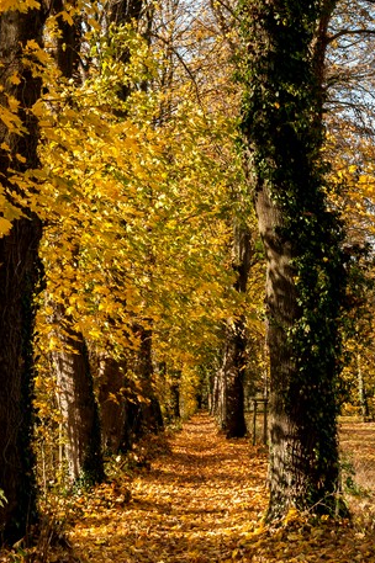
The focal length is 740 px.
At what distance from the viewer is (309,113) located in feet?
26.2

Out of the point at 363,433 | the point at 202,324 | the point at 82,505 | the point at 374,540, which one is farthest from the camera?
the point at 363,433

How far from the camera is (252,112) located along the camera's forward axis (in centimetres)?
799

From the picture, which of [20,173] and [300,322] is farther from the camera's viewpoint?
[300,322]

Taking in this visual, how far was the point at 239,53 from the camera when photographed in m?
8.14

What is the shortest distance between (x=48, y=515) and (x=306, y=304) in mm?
3194

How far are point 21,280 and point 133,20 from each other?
6.70 m

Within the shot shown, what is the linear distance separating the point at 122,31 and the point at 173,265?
3.59m

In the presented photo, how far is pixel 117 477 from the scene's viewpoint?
496 inches

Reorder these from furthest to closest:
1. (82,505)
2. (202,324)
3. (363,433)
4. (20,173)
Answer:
(363,433) → (202,324) → (82,505) → (20,173)

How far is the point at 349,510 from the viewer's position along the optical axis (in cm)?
774

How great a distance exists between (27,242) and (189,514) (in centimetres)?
505

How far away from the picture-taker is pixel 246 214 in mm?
12935

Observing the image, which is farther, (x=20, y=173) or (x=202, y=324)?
(x=202, y=324)

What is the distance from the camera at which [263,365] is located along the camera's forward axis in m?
26.6

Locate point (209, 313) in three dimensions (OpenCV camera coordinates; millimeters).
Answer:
(342, 506, 12350)

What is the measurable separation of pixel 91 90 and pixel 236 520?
5.69 meters

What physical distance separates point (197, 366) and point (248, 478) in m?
9.25

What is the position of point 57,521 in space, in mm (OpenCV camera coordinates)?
(-1146, 2086, 6671)

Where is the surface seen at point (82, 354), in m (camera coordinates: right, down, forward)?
(-1.56, 1.06, 11.00)

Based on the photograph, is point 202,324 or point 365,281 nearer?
point 365,281

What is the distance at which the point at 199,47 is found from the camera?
58.9ft

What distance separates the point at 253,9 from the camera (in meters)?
7.98
